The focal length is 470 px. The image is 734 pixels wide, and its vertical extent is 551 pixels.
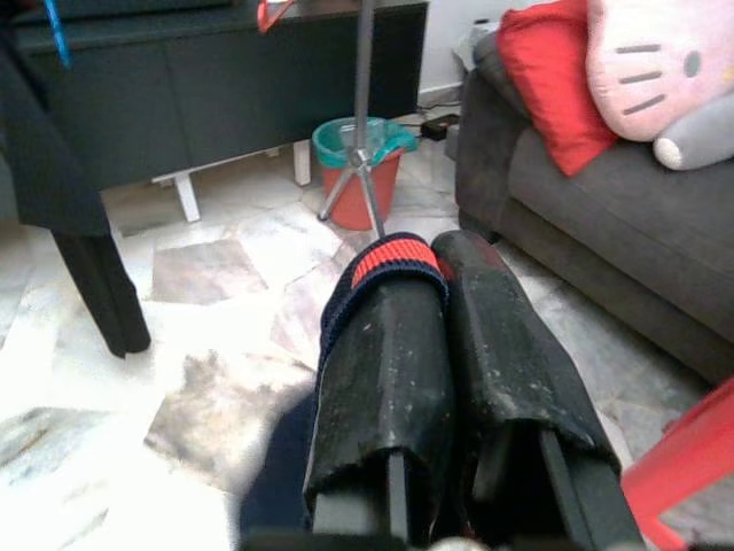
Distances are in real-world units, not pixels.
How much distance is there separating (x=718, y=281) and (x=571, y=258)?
0.986ft

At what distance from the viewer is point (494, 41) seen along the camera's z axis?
1.03 metres

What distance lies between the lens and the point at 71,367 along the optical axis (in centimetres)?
97.6

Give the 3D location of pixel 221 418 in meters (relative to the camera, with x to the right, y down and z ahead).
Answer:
(-0.283, 0.289, 0.905)

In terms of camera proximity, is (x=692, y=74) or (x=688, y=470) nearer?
(x=688, y=470)

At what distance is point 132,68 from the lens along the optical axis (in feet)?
3.21

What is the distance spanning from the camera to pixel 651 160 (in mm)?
883

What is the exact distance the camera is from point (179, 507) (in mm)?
781

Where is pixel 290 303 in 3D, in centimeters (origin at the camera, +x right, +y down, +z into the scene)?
(-18.8, 8.2, 114.6)

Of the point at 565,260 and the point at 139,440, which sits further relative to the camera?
the point at 565,260

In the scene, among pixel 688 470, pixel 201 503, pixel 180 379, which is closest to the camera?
pixel 688 470

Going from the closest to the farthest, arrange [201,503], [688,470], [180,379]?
[688,470]
[201,503]
[180,379]

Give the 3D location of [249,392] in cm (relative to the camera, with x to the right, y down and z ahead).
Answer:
(-24.2, 25.0, 95.3)

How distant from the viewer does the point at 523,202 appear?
1.12 m

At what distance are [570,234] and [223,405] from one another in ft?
2.72

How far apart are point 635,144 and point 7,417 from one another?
1328 mm

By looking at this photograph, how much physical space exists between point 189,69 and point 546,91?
2.547 feet

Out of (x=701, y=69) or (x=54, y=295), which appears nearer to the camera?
(x=701, y=69)

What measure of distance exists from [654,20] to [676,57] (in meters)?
0.08

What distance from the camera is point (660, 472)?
2.119ft

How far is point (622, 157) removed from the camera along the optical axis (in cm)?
90.9

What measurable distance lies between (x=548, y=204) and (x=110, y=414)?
1.01 m

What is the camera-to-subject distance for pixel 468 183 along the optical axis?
4.194 feet
